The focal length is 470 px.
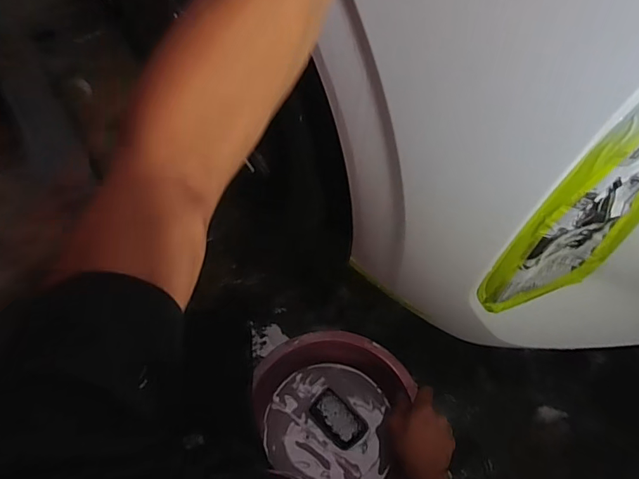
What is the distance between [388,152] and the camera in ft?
1.576

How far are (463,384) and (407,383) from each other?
0.250 m

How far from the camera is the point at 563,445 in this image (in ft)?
2.851

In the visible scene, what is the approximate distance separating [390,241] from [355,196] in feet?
0.242

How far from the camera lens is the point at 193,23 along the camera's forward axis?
24.9cm

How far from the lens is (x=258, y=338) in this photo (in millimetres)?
960

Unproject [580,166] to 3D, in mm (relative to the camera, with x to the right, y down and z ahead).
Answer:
(207, -58, 375)

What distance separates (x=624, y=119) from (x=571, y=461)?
2.474 feet

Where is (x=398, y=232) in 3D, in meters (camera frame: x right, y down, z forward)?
(0.096, -0.008, 0.574)

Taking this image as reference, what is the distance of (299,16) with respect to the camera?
0.864 ft

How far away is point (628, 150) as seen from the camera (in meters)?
0.344

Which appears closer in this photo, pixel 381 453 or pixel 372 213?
pixel 372 213

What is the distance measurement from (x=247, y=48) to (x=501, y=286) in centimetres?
43.5

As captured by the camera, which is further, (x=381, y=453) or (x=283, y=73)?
(x=381, y=453)

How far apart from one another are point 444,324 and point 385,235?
19.4 centimetres

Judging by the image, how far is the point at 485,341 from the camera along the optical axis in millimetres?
703

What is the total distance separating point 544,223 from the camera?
44.3cm

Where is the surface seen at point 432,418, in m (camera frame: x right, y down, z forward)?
(0.159, 0.253, 0.668)

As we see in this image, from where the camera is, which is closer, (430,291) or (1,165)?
(430,291)

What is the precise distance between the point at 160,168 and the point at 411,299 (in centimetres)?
53.1

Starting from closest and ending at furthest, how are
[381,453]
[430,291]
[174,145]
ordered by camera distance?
[174,145]
[430,291]
[381,453]

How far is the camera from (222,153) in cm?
28.0

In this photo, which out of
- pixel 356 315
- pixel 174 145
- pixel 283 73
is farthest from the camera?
pixel 356 315
